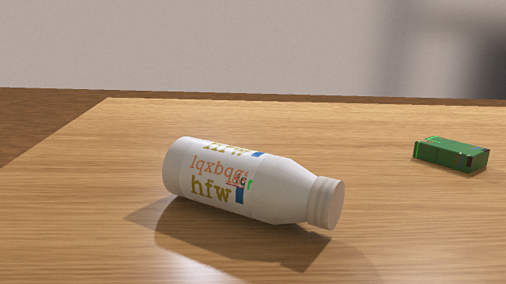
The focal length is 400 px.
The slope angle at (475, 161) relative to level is 89 degrees.
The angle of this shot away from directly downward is 73 degrees.
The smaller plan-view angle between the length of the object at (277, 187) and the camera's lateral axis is 30 degrees.
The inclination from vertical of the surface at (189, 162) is 34 degrees.
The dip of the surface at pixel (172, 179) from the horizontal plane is 85 degrees.
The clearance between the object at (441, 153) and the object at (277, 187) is 0.170 m.
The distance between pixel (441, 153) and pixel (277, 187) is 0.212 m.
